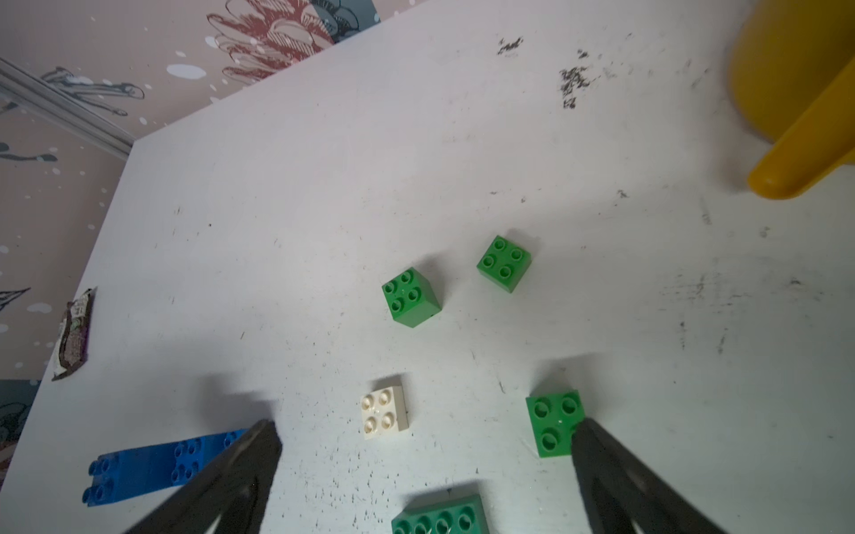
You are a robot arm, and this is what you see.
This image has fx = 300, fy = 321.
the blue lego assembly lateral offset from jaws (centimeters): left 22
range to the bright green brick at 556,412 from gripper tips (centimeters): 12
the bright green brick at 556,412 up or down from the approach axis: down
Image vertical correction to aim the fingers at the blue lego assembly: down
